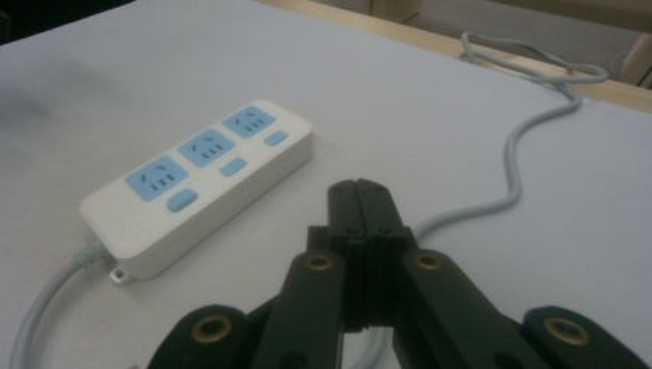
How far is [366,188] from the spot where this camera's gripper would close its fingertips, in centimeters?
0.9

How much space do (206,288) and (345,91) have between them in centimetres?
24.1

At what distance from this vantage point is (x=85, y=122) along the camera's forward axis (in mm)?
330

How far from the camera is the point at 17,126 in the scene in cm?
32.6

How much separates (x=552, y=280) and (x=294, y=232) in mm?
169

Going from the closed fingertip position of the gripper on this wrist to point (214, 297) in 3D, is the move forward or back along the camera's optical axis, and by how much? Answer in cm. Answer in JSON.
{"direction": "forward", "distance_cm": 9.3}

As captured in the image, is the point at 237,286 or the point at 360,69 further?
the point at 360,69

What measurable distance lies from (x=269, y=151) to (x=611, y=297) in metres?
0.240

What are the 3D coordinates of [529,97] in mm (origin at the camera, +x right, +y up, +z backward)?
(211, 90, -343)

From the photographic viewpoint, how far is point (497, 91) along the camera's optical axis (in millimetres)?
351

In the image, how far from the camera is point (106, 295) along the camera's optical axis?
20.7cm

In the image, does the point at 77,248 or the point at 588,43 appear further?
the point at 588,43

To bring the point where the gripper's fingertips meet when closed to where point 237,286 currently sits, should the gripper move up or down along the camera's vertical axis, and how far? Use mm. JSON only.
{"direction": "down", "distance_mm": 58}

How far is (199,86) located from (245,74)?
0.175ft

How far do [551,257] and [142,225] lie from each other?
26.5 cm

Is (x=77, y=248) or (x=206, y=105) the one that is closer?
(x=77, y=248)

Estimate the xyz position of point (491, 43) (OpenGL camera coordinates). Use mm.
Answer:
(217, 184, -435)

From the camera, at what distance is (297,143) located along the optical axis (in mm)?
262

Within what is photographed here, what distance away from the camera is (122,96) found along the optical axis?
359 mm

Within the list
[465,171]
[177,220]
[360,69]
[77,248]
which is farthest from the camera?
[360,69]

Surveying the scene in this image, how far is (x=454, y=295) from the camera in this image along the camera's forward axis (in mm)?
60

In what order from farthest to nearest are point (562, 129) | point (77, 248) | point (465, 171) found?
1. point (562, 129)
2. point (465, 171)
3. point (77, 248)

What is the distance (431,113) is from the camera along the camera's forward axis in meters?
0.329

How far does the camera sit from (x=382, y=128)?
0.313m

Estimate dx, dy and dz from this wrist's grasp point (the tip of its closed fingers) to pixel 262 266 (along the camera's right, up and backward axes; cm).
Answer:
(-5.0, -4.8, -10.7)

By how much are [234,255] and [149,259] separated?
51 mm

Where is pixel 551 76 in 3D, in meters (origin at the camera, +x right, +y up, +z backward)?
(0.263, 0.126, -0.387)
